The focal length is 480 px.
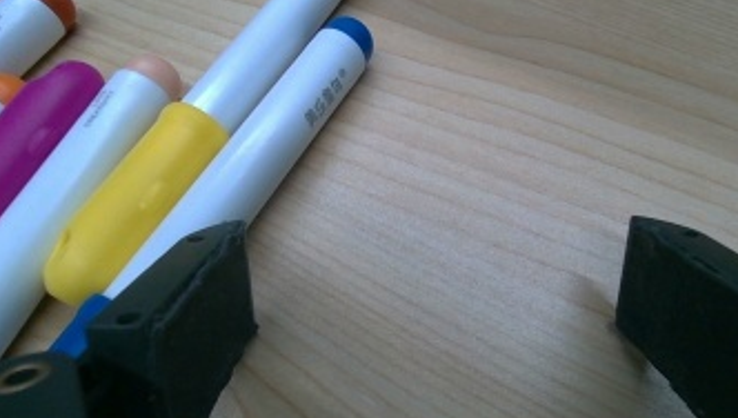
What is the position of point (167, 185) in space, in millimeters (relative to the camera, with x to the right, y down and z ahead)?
(-43, -5, 105)

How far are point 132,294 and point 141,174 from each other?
4.5 cm

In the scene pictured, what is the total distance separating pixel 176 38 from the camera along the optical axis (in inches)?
5.76

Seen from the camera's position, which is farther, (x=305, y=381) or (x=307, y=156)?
(x=307, y=156)

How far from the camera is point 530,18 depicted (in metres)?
0.146

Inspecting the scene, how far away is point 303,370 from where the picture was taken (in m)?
0.098

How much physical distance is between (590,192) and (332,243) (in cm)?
6.3

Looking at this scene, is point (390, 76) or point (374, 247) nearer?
point (374, 247)

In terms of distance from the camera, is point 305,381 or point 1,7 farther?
point 1,7

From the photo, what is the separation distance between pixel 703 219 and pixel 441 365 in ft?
0.238

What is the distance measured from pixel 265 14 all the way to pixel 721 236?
126 millimetres

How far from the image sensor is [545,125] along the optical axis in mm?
125

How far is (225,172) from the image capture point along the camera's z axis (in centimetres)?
10.5

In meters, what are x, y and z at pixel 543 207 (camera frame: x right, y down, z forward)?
(0.042, 0.000, 0.113)

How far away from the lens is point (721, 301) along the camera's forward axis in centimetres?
6.4

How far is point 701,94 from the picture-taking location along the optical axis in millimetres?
129

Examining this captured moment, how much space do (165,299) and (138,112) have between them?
2.70 inches

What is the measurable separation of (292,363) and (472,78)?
8.9 centimetres

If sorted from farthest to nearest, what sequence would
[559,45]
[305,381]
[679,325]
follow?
[559,45], [305,381], [679,325]

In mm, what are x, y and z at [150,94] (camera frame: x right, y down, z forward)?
(-53, -28, 120)

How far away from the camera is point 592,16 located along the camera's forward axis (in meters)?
0.145

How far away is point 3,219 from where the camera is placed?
0.102m

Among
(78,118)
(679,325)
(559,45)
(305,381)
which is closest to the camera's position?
(679,325)
